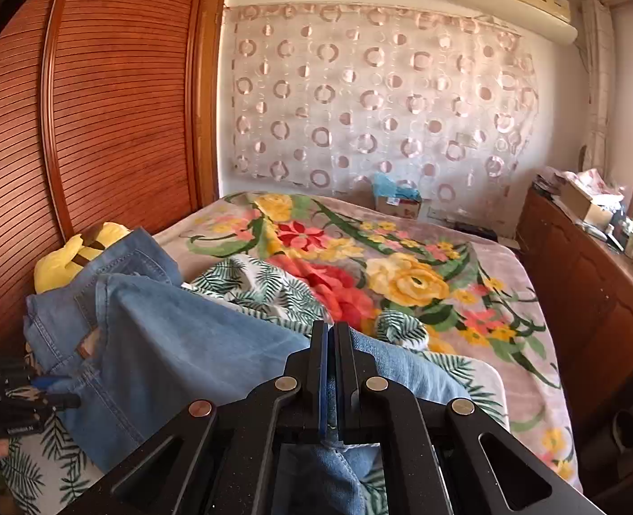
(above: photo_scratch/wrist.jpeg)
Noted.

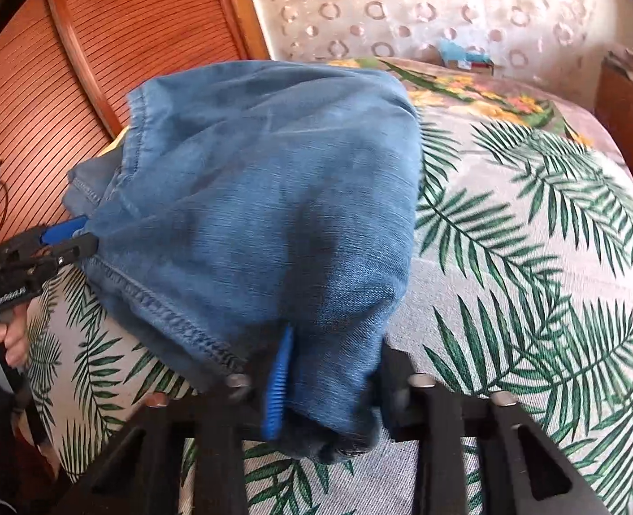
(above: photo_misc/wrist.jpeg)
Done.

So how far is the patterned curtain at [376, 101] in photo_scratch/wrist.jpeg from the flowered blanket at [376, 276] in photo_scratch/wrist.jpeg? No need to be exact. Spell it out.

One hundred twenty-nine centimetres.

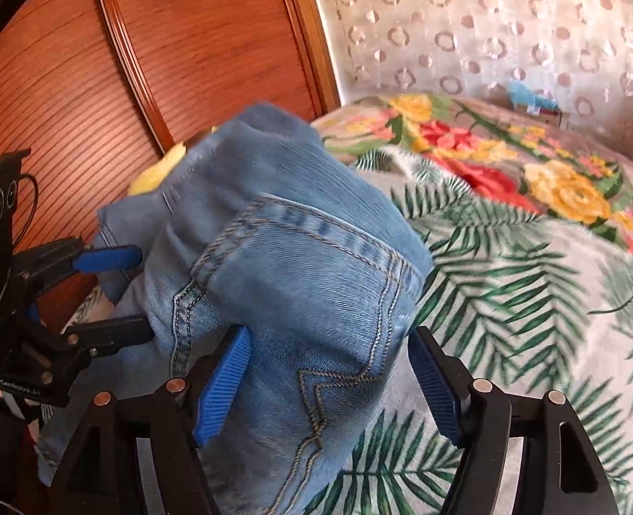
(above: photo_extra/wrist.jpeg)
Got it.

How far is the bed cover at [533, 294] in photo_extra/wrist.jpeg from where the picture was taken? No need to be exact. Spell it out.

Fourteen centimetres.

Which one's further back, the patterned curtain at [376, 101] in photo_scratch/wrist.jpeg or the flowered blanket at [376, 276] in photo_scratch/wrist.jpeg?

The patterned curtain.

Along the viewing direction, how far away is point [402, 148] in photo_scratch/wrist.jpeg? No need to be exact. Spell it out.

One hundred seventy-three centimetres.

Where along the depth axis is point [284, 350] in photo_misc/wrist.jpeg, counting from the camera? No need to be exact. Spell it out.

Nine centimetres.

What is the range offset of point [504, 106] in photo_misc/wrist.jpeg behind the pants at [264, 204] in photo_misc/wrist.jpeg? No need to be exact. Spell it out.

Fifty-seven centimetres.

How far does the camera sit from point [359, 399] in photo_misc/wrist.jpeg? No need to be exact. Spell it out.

Nine centimetres.

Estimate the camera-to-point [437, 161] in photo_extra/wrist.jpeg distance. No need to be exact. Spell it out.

Sixty-seven centimetres.

